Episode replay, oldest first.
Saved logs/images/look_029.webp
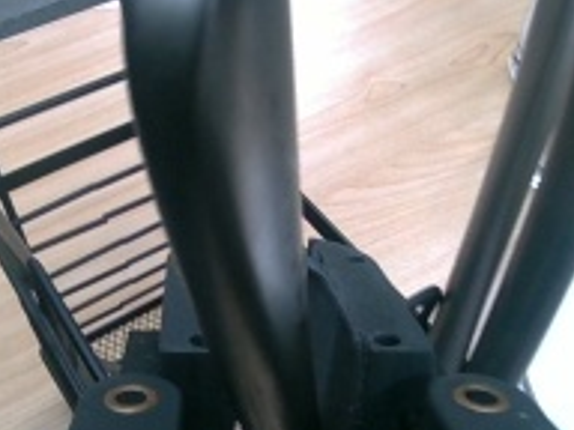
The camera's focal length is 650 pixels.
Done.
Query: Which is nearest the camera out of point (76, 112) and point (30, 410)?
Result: Point (30, 410)
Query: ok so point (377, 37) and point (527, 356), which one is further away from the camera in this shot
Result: Point (377, 37)
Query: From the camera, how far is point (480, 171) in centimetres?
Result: Roughly 38.6 cm
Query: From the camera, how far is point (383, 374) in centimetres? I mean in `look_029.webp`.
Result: Roughly 8.0 cm
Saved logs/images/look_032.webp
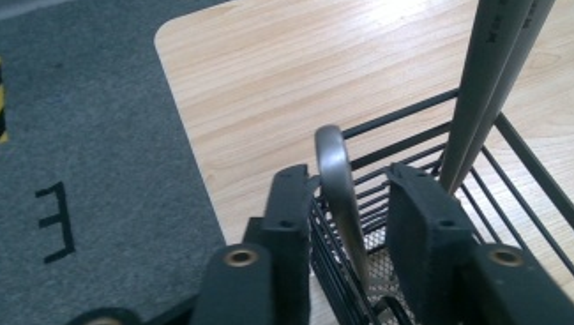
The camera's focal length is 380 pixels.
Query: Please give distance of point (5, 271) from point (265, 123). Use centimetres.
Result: Roughly 90.1 cm
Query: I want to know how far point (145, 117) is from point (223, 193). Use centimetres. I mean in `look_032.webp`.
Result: Roughly 86.1 cm
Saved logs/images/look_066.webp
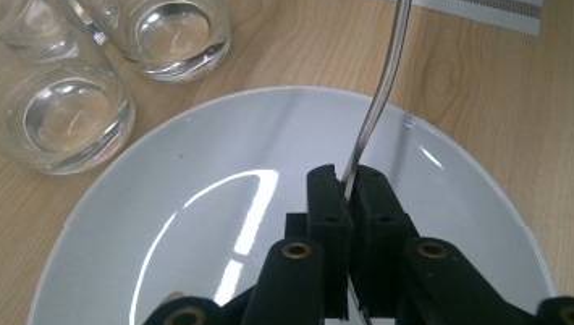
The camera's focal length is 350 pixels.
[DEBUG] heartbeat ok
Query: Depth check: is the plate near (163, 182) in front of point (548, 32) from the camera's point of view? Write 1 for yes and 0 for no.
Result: 1
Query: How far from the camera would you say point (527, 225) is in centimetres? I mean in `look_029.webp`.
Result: Roughly 13.0 cm
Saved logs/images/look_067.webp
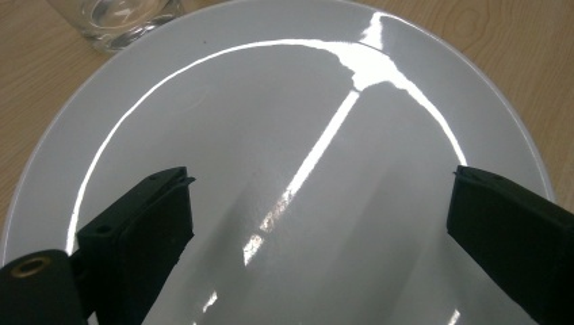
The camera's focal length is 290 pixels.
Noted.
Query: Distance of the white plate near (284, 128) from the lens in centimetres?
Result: Roughly 14.2 cm
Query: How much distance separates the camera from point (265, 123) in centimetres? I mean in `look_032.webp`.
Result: Roughly 30.6 cm
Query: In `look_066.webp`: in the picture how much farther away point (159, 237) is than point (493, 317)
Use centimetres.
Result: Roughly 11.2 cm
